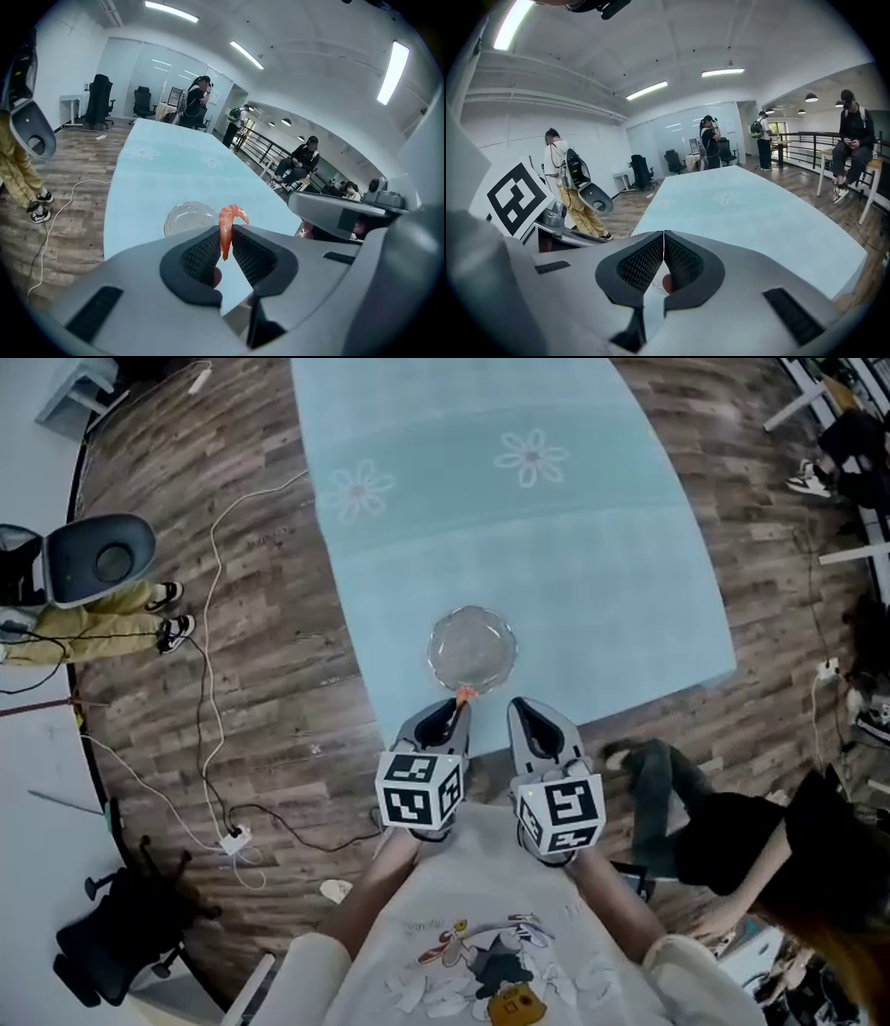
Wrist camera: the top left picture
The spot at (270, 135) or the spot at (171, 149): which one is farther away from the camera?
The spot at (270, 135)
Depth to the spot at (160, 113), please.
2.10 m
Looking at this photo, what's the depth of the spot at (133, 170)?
0.30 m
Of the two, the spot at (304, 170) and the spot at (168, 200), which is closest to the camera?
The spot at (168, 200)
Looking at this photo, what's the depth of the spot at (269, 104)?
3.35 m
